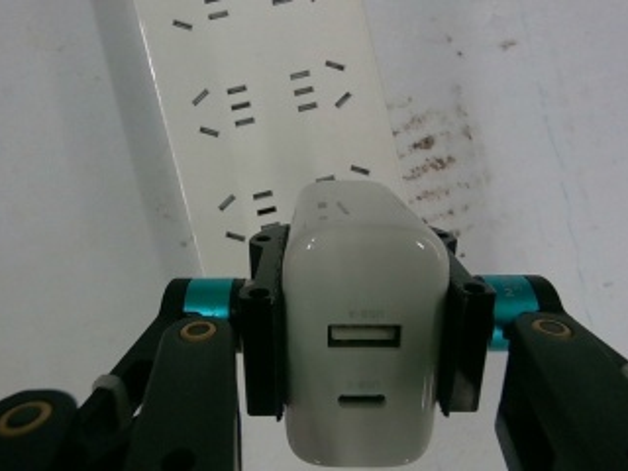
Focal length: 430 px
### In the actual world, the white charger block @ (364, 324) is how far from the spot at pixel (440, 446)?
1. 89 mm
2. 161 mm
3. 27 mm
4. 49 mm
2. 161 mm

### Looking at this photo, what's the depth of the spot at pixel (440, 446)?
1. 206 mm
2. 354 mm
1. 206 mm

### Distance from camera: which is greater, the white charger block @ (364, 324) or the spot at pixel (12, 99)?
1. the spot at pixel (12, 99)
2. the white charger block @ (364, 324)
1. the spot at pixel (12, 99)

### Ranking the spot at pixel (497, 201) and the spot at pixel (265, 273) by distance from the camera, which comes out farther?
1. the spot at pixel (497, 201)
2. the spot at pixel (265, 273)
1. the spot at pixel (497, 201)

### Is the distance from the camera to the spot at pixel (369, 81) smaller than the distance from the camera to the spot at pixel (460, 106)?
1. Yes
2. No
1. Yes

